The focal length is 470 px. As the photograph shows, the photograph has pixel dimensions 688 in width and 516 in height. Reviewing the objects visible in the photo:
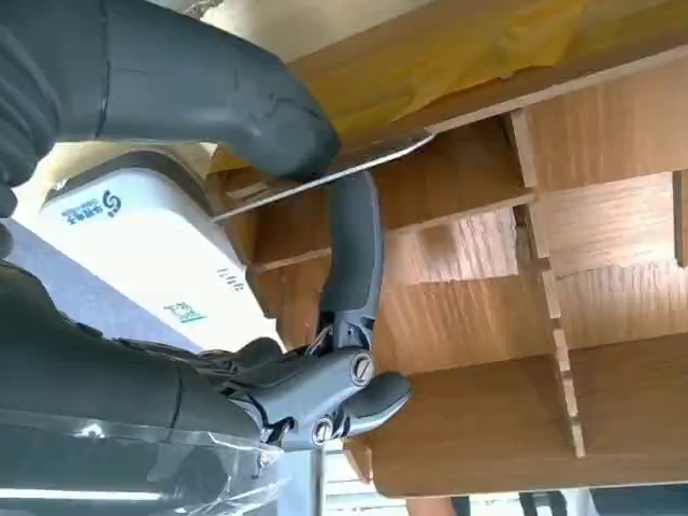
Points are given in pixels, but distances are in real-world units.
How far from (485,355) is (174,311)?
7.44 inches

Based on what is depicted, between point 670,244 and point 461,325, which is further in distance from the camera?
point 461,325

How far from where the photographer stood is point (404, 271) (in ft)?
0.653

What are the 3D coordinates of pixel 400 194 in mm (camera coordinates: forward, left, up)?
(161, -19, 22)

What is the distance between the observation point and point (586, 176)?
15.7 centimetres

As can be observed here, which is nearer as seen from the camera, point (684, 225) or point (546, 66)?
point (546, 66)

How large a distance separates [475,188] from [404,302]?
88 millimetres

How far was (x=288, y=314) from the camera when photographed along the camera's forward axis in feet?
0.637

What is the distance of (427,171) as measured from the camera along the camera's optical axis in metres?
0.163

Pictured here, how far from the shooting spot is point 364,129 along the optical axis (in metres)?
0.146

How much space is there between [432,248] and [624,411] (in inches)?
4.42

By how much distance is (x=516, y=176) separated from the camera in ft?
0.480

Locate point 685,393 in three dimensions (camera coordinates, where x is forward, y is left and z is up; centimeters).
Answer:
(19.8, -14.3, -5.7)

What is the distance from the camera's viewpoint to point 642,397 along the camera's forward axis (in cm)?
20.3

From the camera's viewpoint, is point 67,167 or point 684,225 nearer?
point 684,225

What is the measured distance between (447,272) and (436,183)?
0.047 meters

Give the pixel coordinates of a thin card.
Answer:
[373, 162]

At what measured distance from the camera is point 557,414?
0.213m
